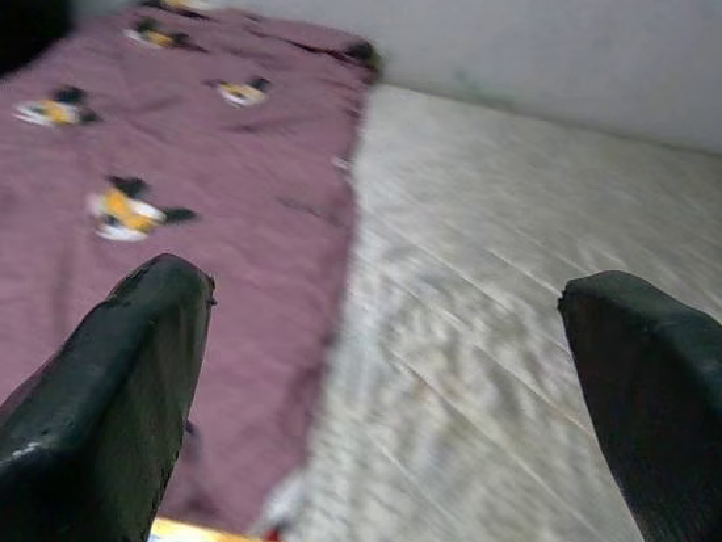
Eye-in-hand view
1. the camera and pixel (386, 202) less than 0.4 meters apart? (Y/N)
N
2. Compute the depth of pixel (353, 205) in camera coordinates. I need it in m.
0.798 meters.
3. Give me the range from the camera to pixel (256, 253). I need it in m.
It's roughly 0.636 meters from the lens.
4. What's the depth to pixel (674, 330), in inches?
Maybe 2.9 inches.
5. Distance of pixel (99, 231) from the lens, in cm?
Estimated at 61.2 centimeters.
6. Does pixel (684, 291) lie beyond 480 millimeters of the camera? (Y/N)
Y
